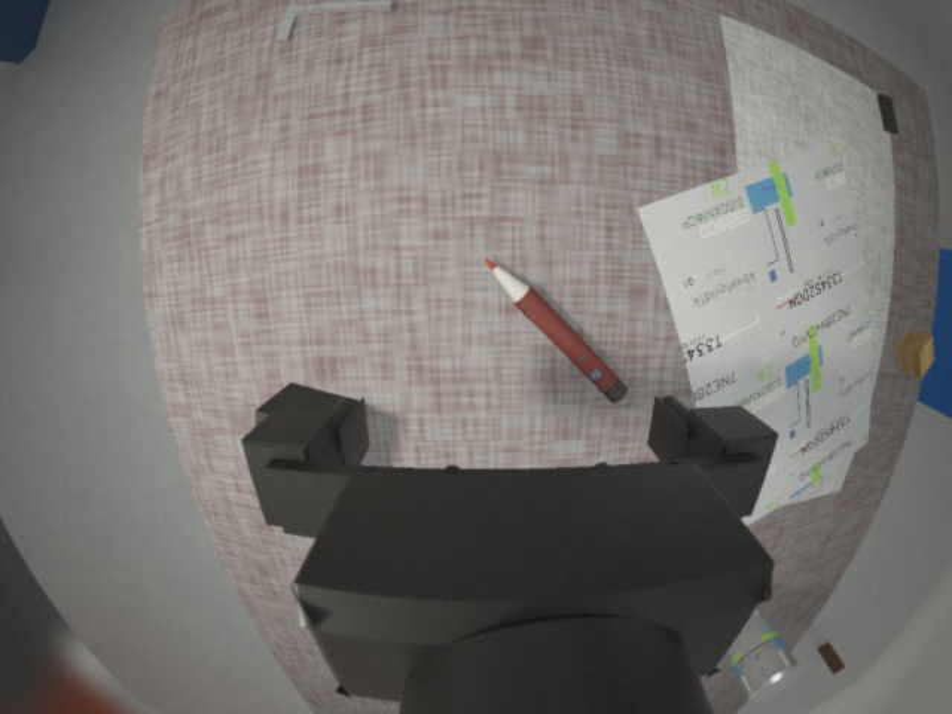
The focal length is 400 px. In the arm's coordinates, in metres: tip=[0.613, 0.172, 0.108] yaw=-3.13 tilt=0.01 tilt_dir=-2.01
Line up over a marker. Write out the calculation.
Marker: at (561, 335)
Going straight down, the gripper lands at: (499, 347)
Gap right in the picture ≈ 0.036 m
Gap up in the picture ≈ 0.012 m
Picture right, in the arm's axes = (cos(yaw), sin(yaw)) = (cos(-3.13), sin(-3.13)) = (-1.000, -0.012)
Picture up, in the arm's axes = (-sin(yaw), cos(yaw)) = (0.012, -1.000)
Move = gap right × picture right + gap up × picture up = 0.036 × (-1.000, -0.012) + 0.012 × (0.012, -1.000) = (-0.036, -0.012) m
Target = tip + move = (0.613, 0.172) + (-0.036, -0.012) = (0.577, 0.160) m
Length of the move = √((-0.036)² + (-0.012)²) = 0.038 m
Already lined up (within 0.02 m)? 0.038 ≥ 0.02, so no
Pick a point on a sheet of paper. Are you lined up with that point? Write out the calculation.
Sheet of paper: at (774, 308)
Going straight down, the gripper lands at: (499, 347)
Gap right in the picture ≈ 0.204 m
Gap up in the picture ≈ 0.031 m
Picture right, in the arm's axes = (cos(yaw), sin(yaw)) = (cos(-3.13), sin(-3.13)) = (-1.000, -0.012)
Picture up, in the arm's axes = (-sin(yaw), cos(yaw)) = (0.012, -1.000)
Move = gap right × picture right + gap up × picture up = 0.204 × (-1.000, -0.012) + 0.031 × (0.012, -1.000) = (-0.204, -0.033) m
Target = tip + move = (0.613, 0.172) + (-0.204, -0.033) = (0.409, 0.139) m
Length of the move = √((-0.204)² + (-0.033)²) = 0.207 m
Lined up (within 0.02 m)? 0.207 ≥ 0.02, so no
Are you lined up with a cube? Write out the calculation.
Cube: at (915, 353)
Going straight down, the gripper lands at: (499, 347)
Gap right in the picture ≈ 0.409 m
Gap up in the picture ≈ 0.005 m
Picture right, in the arm's axes = (cos(yaw), sin(yaw)) = (cos(-3.13), sin(-3.13)) = (-1.000, -0.012)
Picture up, in the arm's axes = (-sin(yaw), cos(yaw)) = (0.012, -1.000)
Move = gap right × picture right + gap up × picture up = 0.409 × (-1.000, -0.012) + 0.005 × (0.012, -1.000) = (-0.409, -0.010) m
Target = tip + move = (0.613, 0.172) + (-0.409, -0.010) = (0.204, 0.162) m
Length of the move = √((-0.409)² + (-0.010)²) = 0.409 m
Lined up (within 0.02 m)? 0.409 ≥ 0.02, so no
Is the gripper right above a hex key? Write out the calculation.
Hex key: at (327, 9)
Going straight down, the gripper lands at: (499, 347)
Gap right in the picture ≈ -0.110 m
Gap up in the picture ≈ 0.233 m
Picture right, in the arm's axes = (cos(yaw), sin(yaw)) = (cos(-3.13), sin(-3.13)) = (-1.000, -0.012)
Picture up, in the arm's axes = (-sin(yaw), cos(yaw)) = (0.012, -1.000)
Move = gap right × picture right + gap up × picture up = -0.110 × (-1.000, -0.012) + 0.233 × (0.012, -1.000) = (0.113, -0.232) m
Target = tip + move = (0.613, 0.172) + (0.113, -0.232) = (0.726, -0.060) m
Length of the move = √(0.113² + (-0.232)²) = 0.258 m
Lined up (within 0.02 m)? 0.258 ≥ 0.02, so no
